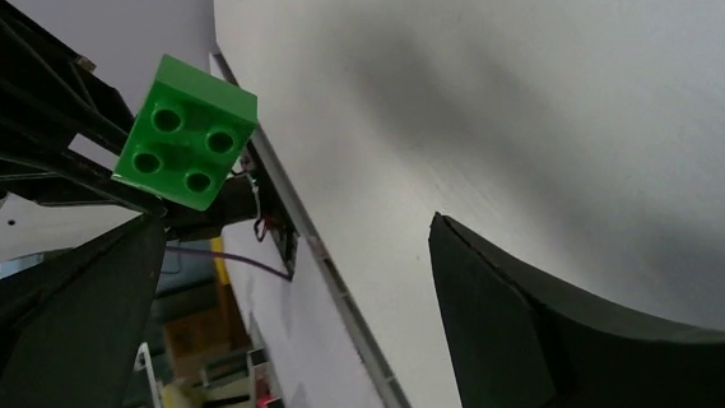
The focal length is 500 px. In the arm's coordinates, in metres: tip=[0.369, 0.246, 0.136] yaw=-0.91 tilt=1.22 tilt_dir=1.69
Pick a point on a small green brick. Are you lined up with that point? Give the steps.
Small green brick: pixel (195, 124)
Spot straight below the gripper: (580, 167)
Offset right in the picture ≈ -0.014 m
Offset up in the picture ≈ 0.029 m
Picture right, in the arm's axes = (cos(yaw), sin(yaw)) = (cos(-0.91), sin(-0.91)) = (0.614, -0.790)
Picture up, in the arm's axes = (-sin(yaw), cos(yaw)) = (0.790, 0.614)
Move = offset right × picture right + offset up × picture up = -0.014 × (0.614, -0.790) + 0.029 × (0.790, 0.614) = (0.014, 0.029) m
Target = tip + move = (0.369, 0.246) + (0.014, 0.029) = (0.383, 0.275) m
Length of the move = √(0.014² + 0.029²) = 0.032 m
Lined up (within 0.02 m)? 0.032 ≥ 0.02, so no
